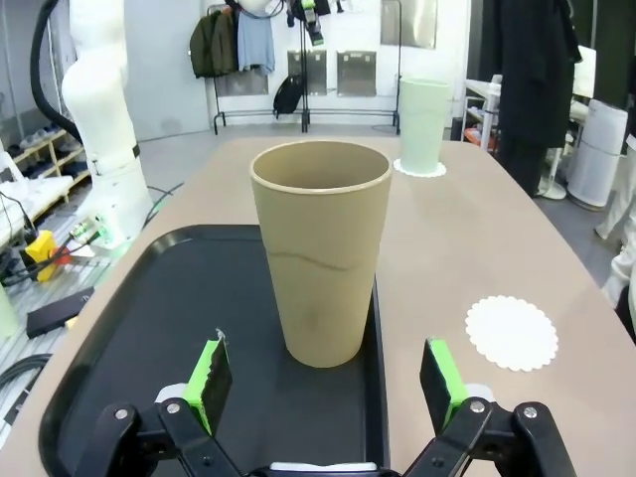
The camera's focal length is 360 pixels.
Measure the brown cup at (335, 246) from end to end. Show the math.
Actual size ≈ 16.1 cm
Opposite edges: (314, 140), (356, 351)
Apparent size = √((356 − 314)² + (351 − 140)²) = 215 px
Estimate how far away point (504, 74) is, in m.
1.732
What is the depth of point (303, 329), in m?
0.249
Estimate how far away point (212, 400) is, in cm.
10.9
